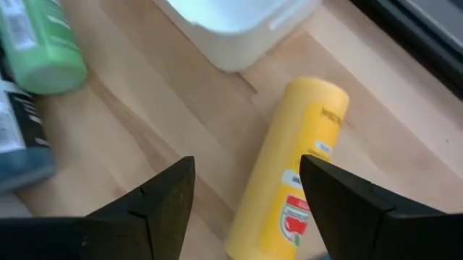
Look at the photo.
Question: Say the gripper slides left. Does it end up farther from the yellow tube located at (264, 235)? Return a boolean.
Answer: true

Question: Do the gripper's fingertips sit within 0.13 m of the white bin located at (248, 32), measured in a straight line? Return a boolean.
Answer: true

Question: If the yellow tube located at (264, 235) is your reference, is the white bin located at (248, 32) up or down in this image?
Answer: up

